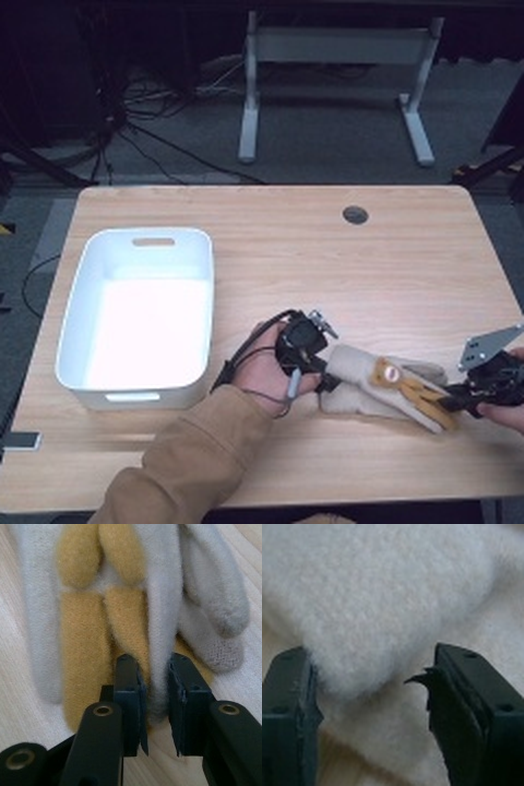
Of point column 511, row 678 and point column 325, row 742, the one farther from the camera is point column 511, row 678.
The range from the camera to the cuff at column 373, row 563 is 4.1 in.
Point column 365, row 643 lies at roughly 3.9 in from the camera.
